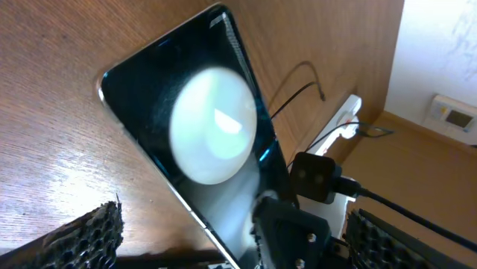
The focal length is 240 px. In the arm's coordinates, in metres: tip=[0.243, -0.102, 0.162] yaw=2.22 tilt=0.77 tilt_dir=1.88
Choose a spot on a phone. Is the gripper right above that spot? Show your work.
Phone: at (179, 96)
Where the gripper would land: (198, 182)
Gap right in the picture ≈ 0.004 m
Gap up in the picture ≈ 0.036 m
Picture right, in the arm's axes = (cos(yaw), sin(yaw)) = (cos(2.22), sin(2.22)) = (-0.605, 0.797)
Picture up, in the arm's axes = (-sin(yaw), cos(yaw)) = (-0.797, -0.605)
Move = gap right × picture right + gap up × picture up = 0.004 × (-0.605, 0.797) + 0.036 × (-0.797, -0.605) = (-0.031, -0.019) m
Goal = tip + move = (0.243, -0.102) + (-0.031, -0.019) = (0.212, -0.121) m
Distance to move = √((-0.031)² + (-0.019)²) = 0.036 m
Lined up (within 0.02 m)? 0.036 ≥ 0.02, so no
